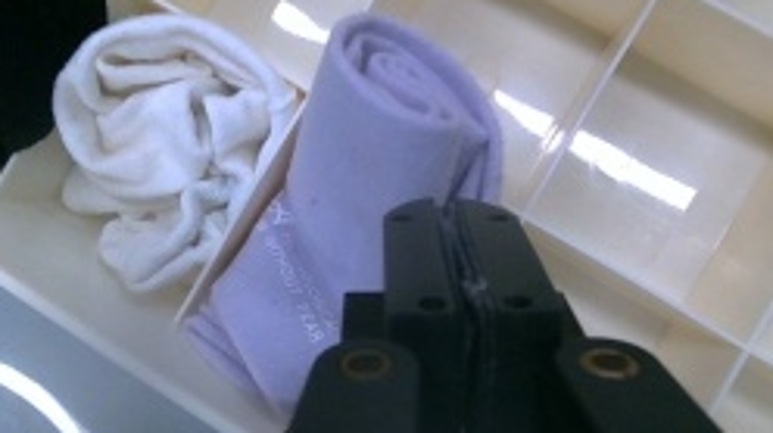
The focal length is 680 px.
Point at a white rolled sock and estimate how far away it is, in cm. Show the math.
Position in the image: (151, 144)
Edges: (56, 85), (245, 201)
Size in the image = sqrt((245 - 56)**2 + (201 - 85)**2) = 222 px
Real size ~ 5.0 cm
Distance from the camera = focal length * real size / size in the image = 680 * 5.0 / 222 = 15.3 cm
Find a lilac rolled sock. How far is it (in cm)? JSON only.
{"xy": [381, 169], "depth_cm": 11.9}
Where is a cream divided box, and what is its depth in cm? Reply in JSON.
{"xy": [665, 154], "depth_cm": 19.8}
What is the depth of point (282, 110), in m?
0.158
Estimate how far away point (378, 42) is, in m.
0.126
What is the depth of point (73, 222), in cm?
18.6
